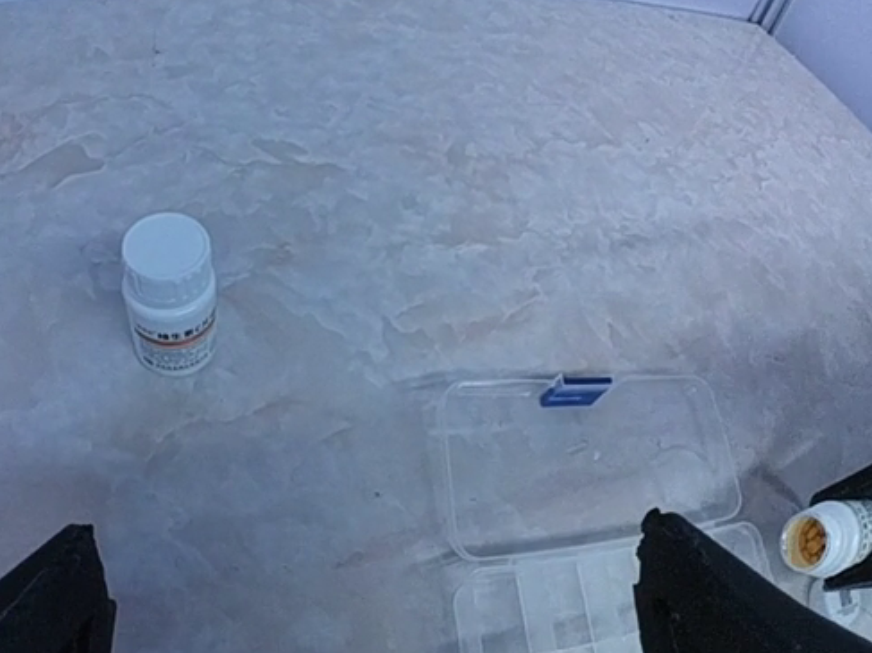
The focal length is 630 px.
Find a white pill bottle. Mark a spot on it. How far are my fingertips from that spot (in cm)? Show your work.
Where the fingertips would meet: at (371, 562), depth ≈ 9.4 cm
White pill bottle: at (169, 274), depth ≈ 18.9 cm
Forward = object depth − fingertip depth = 18.9 − 9.4 = 9.5 cm
Right of the fingertips ≈ -6.1 cm
Down from the fingertips ≈ -4.3 cm
Straight-line distance = √(forward² + right² + down²) = √(9.5² + (-6.1)² + (-4.3)²) = 12.1 cm
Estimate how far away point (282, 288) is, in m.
0.265
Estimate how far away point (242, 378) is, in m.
0.233
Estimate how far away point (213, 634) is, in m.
0.169
